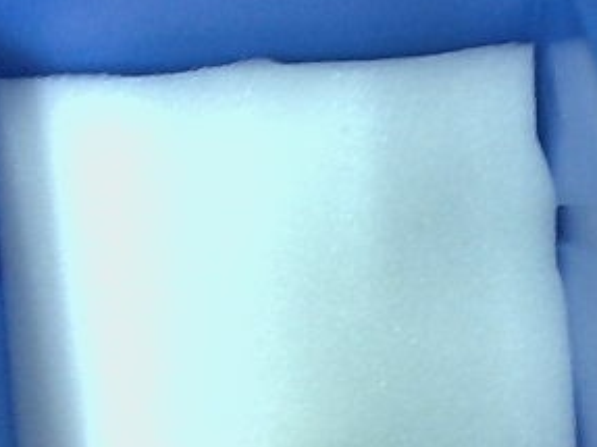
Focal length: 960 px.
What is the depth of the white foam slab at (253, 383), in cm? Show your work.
Physical size ≈ 16.5 cm
Edges: (17, 403), (566, 357)
Size in pixels = √((566 − 17)² + (403 − 357)²) = 551 px
Distance from the camera = focal length × physical size / size in pixels = 960 × 16.5 / 551 = 28.7 cm
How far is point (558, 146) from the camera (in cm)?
27.6
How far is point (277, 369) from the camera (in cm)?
29.0
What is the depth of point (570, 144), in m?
0.255
